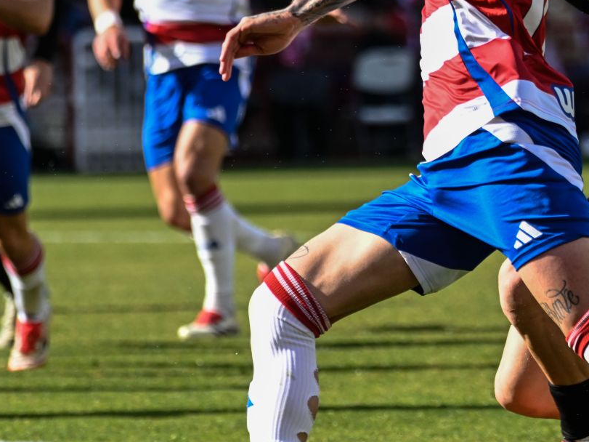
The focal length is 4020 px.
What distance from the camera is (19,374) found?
677 inches

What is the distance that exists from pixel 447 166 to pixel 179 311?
12.3 meters

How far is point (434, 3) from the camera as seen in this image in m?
9.47

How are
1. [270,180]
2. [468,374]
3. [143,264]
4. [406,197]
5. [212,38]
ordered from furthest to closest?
[270,180]
[143,264]
[212,38]
[468,374]
[406,197]

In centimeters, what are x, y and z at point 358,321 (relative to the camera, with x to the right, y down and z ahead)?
(33, 52, 2062)

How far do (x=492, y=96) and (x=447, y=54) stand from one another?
0.20 metres

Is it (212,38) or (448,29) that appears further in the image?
(212,38)

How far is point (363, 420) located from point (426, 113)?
193 inches

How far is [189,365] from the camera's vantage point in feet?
57.5

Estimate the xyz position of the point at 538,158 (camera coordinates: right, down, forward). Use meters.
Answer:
(0.55, -0.14, 9.11)

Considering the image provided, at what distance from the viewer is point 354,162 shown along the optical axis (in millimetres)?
45875

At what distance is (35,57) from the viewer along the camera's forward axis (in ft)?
58.3

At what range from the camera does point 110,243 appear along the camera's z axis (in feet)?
95.9

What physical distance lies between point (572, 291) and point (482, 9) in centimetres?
73

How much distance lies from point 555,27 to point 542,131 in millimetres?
36770

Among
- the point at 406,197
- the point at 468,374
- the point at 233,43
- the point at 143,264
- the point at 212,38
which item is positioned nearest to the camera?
the point at 233,43

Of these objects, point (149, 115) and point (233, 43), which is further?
point (149, 115)

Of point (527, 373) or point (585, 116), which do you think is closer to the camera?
point (527, 373)

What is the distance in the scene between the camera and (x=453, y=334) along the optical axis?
19.2 meters

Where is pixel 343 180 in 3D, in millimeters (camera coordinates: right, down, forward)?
(497, -412, 41100)

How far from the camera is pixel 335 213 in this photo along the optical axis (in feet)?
106

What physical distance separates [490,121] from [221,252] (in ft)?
34.5

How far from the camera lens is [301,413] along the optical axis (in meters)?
9.32
